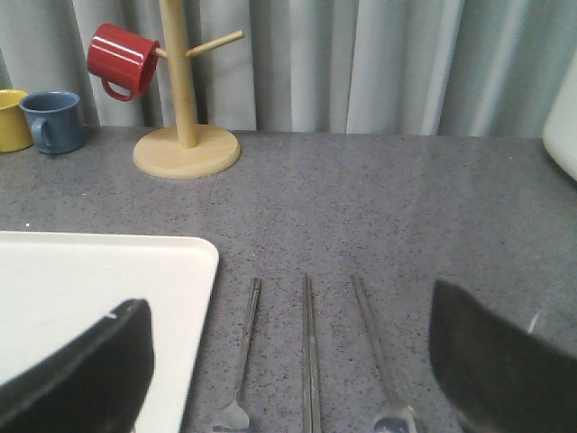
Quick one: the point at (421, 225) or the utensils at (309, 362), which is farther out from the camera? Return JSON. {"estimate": "point at (421, 225)"}
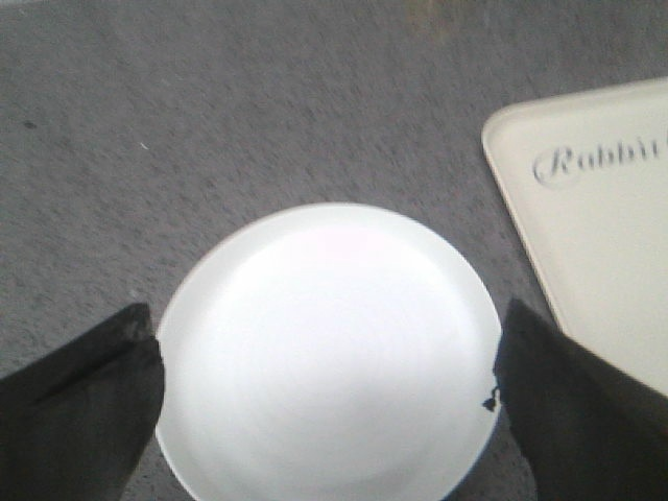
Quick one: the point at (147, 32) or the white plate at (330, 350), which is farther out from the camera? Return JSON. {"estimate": "point at (147, 32)"}
